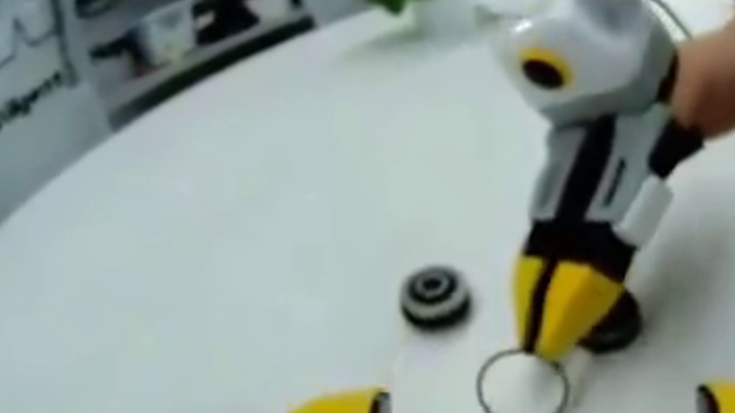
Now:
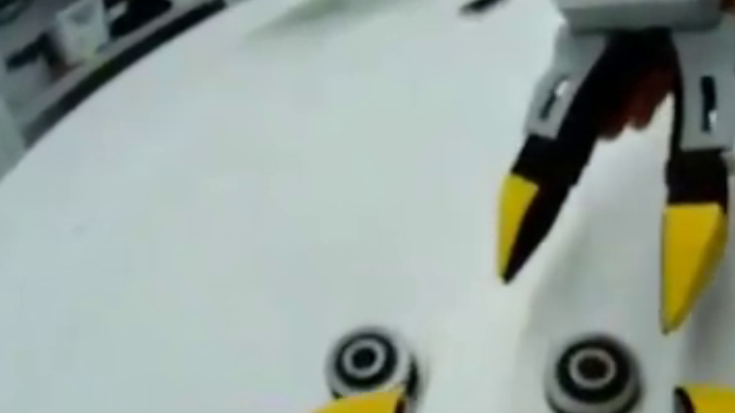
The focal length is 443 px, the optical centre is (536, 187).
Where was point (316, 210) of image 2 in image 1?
[402, 192]
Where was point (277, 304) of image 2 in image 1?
[362, 255]
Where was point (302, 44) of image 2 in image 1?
[391, 66]
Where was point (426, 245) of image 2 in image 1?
[490, 221]
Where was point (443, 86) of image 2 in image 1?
[515, 107]
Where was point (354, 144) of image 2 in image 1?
[436, 147]
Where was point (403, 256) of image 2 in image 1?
[471, 227]
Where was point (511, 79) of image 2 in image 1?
hidden
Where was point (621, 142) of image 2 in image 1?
hidden
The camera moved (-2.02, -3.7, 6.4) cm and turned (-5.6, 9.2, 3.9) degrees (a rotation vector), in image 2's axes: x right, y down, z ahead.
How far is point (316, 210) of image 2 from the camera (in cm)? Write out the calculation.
Same point in image 1: (402, 192)
Lens distortion: too large to triangulate
Depth by eye ≈ 28.4 cm
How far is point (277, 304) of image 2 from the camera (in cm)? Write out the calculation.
Same point in image 1: (362, 255)
Lens distortion: too large to triangulate
Depth by eye ≈ 22.1 cm
